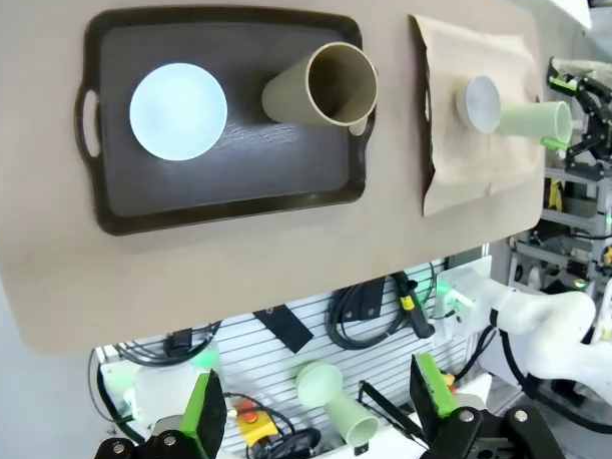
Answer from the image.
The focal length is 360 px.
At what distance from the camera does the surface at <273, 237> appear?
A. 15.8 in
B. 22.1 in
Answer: B.
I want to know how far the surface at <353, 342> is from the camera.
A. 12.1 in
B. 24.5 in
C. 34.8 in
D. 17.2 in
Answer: C.
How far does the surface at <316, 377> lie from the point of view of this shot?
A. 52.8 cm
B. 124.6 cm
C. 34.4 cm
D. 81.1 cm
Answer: D.
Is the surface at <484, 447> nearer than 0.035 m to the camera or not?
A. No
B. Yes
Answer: A.
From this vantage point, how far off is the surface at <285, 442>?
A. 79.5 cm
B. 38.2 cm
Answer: A.
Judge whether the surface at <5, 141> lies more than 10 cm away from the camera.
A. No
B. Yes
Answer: B.
